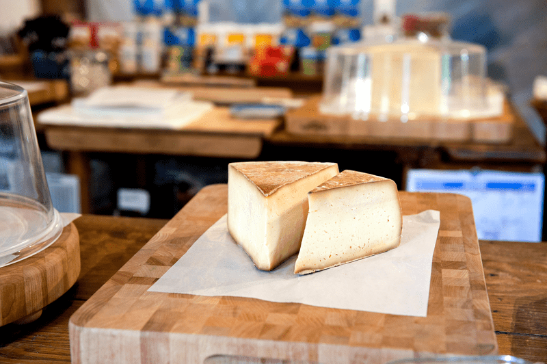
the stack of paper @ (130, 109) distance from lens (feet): 4.9
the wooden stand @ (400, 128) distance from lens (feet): 4.6
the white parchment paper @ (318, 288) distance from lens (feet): 2.7
